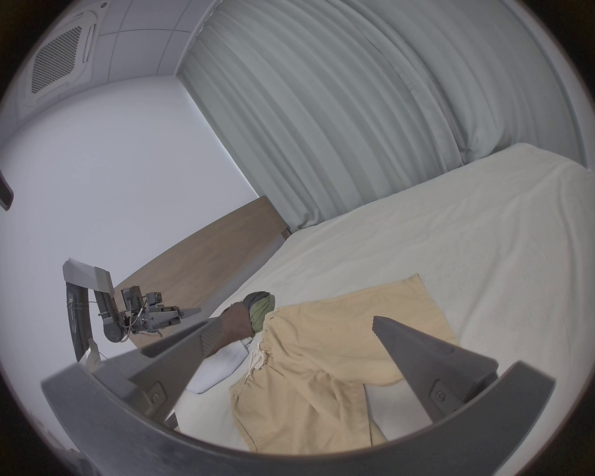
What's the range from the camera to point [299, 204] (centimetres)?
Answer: Around 137.6 centimetres.
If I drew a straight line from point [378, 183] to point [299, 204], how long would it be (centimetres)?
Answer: Somewhere around 66.5 centimetres.
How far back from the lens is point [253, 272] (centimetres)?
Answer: I'd estimate 118.9 centimetres.
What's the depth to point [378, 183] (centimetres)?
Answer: Depth: 98.3 centimetres.
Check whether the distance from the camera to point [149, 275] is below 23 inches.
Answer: No
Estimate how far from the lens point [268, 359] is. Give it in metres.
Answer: Somewhere near 0.356 metres.
